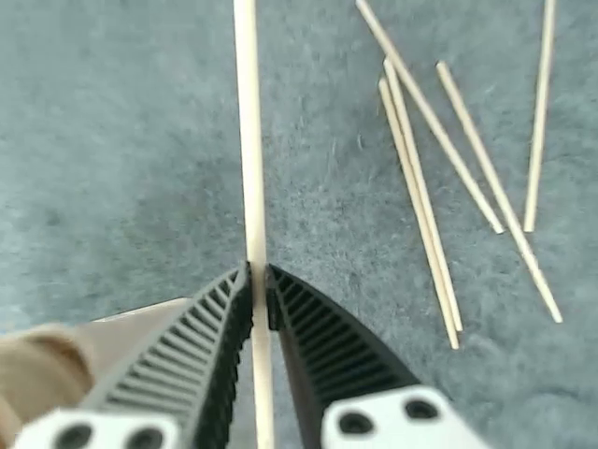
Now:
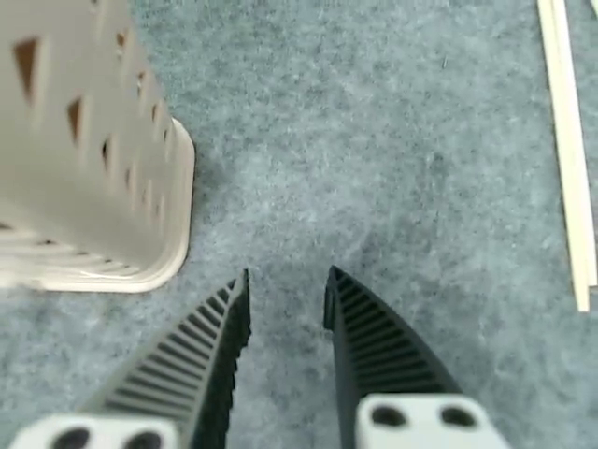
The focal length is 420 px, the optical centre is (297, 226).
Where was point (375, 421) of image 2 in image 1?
on the gripper
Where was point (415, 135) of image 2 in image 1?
[342, 273]
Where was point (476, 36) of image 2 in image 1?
[365, 198]
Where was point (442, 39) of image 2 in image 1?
[345, 206]
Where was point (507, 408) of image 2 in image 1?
hidden
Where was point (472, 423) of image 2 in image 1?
on the gripper
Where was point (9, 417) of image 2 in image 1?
out of view
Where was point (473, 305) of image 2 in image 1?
hidden
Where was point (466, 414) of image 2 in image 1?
on the gripper
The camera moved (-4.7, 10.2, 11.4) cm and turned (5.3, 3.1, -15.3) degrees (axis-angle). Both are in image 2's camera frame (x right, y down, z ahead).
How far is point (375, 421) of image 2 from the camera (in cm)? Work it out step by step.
Match in image 1: it moves with the camera, so can't triangulate
Depth by eye ≈ 7.5 cm
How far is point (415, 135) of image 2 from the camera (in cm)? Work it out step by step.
Match in image 1: (342, 273)
Lens distortion: small
Corrected for the turn = (342, 273) rotated by (-5.3, -3.1, 15.3) degrees = (301, 320)
Shift in y = 320 − 135 = 185 px
Pixels from centre = 320 − 226 = 94 px
Depth = (focal length × move down − pixels from centre × move ahead) ÷ shift = (420 × 10.2 − 94 × 11.4) ÷ 185 = (4284 − 1071.6) ÷ 185 = 3212.4 ÷ 185 = 17.4 cm
